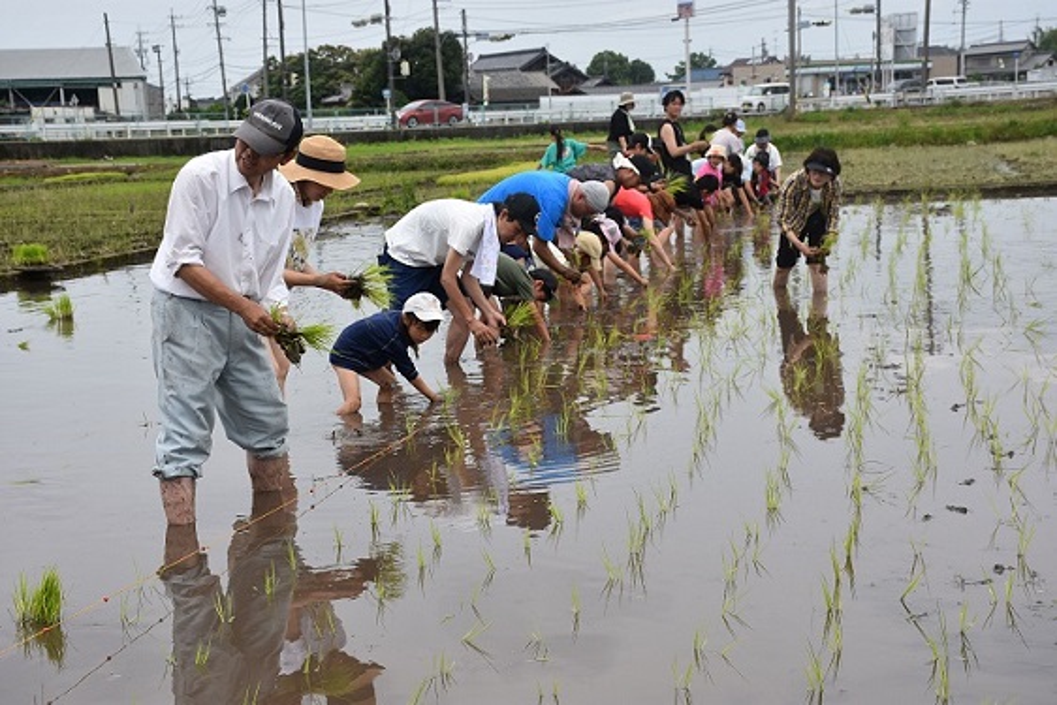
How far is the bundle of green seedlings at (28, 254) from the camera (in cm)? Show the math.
Opposite edges: (11, 255), (50, 254)
Real size ≈ 35.3 cm
Size in the image = sqrt((50 - 11)^2 + (255 - 254)^2) = 39 px
Focal length ≈ 1420 px
Depth = focal length * real size / size in the image = 1420 * 35.3 / 39 = 1285.3 cm
